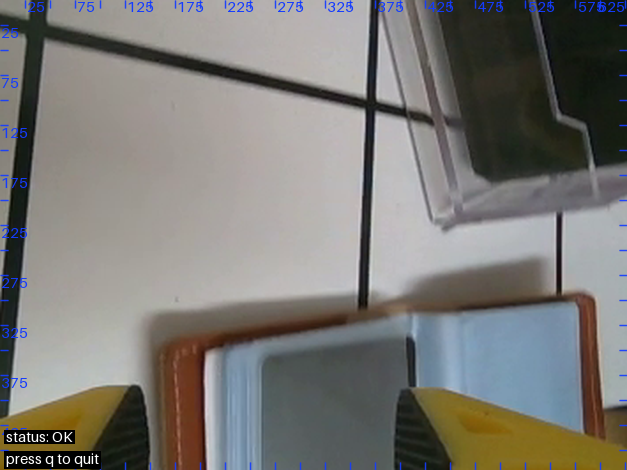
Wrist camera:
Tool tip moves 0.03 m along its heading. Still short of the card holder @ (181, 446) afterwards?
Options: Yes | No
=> Yes
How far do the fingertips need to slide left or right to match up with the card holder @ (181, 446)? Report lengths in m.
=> 0.019 m left
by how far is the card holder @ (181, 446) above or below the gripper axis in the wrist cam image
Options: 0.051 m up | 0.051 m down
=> 0.051 m down
